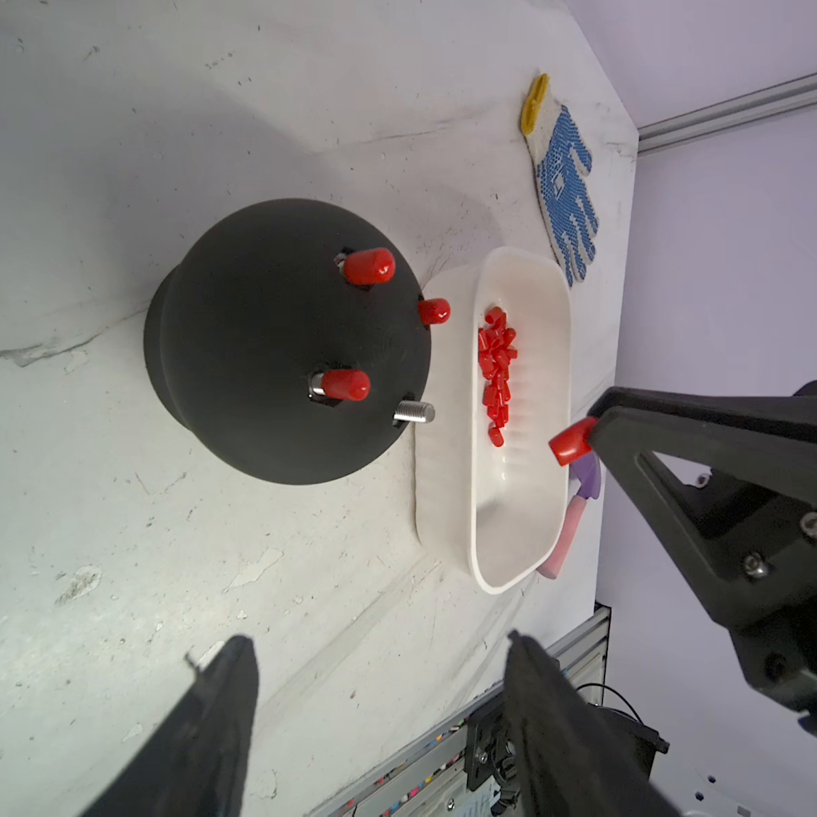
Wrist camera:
Give me the range from the camera to the white tray near 492,495. Answer in a sentence.
Answer: The range from the camera to the white tray near 492,495 is 461 millimetres.
How far apart sideways are the gripper tips and the white tray near 492,495, and in what direction? Answer in a sentence.
Answer: The left/right gap between the gripper fingers and the white tray near 492,495 measures 104 millimetres to the right.
